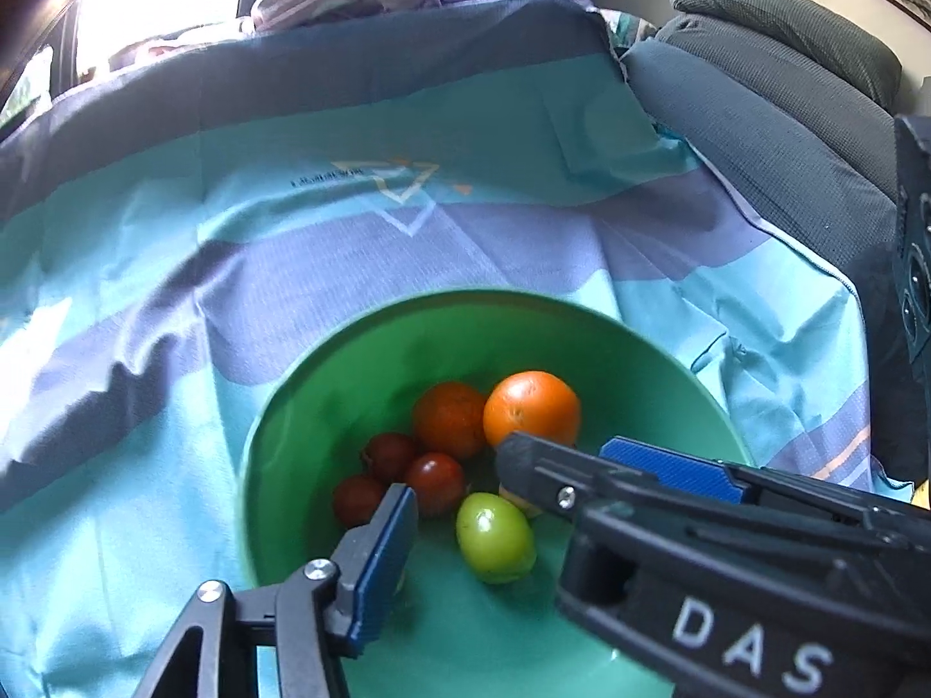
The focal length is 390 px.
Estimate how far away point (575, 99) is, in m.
0.45
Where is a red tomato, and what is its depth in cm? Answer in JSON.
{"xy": [433, 476], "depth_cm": 17.5}
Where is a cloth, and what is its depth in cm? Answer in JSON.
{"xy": [515, 189], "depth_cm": 45.6}
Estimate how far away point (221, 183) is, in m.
0.31
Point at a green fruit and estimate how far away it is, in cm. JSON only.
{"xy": [494, 531], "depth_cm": 15.9}
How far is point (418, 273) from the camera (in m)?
0.30
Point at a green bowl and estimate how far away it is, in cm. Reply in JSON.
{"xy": [479, 685], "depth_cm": 13.6}
